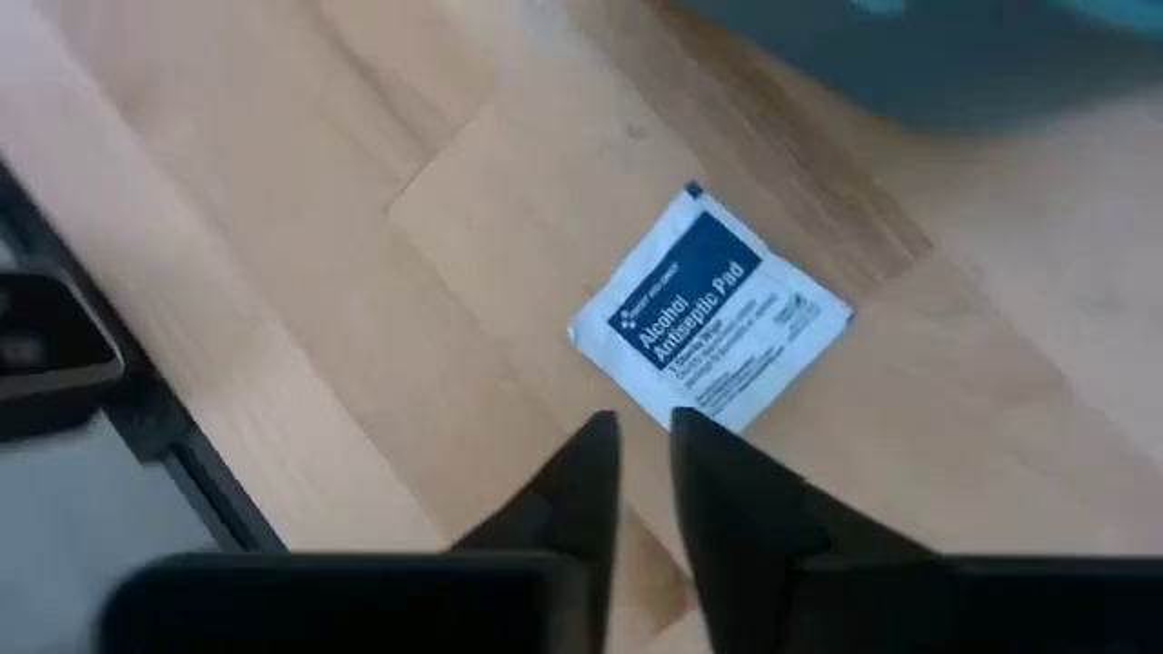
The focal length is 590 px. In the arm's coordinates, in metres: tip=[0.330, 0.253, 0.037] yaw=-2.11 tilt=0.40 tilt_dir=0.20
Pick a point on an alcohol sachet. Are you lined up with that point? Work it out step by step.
Alcohol sachet: at (711, 311)
Going straight down, the gripper lands at: (665, 400)
Offset right in the picture ≈ 0.010 m
Offset up in the picture ≈ 0.021 m
Picture right, in the arm's axes = (cos(yaw), sin(yaw)) = (cos(-2.11), sin(-2.11)) = (-0.513, -0.858)
Picture up, in the arm's axes = (-sin(yaw), cos(yaw)) = (0.858, -0.513)
Move = offset right · picture right + offset up · picture up = 0.010 · (-0.513, -0.858) + 0.021 · (0.858, -0.513) = (0.013, -0.019) m
New position = tip + move = (0.330, 0.253) + (0.013, -0.019) = (0.343, 0.234) m
Distance to move = √(0.013² + (-0.019)²) = 0.023 m
Lined up (within 0.02 m)? 0.023 ≥ 0.02, so no
